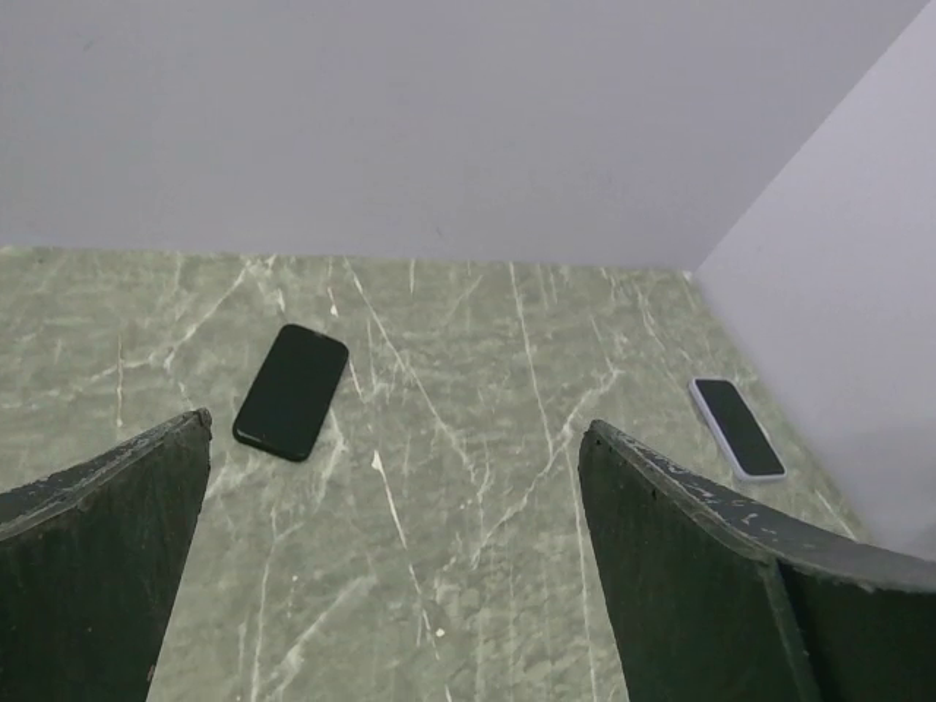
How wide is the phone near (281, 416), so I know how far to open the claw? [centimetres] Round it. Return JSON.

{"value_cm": 8}

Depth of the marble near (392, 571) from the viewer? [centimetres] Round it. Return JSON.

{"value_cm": 54}

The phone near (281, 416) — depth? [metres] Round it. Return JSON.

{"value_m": 0.59}

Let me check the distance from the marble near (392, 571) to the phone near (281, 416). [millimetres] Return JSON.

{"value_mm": 174}

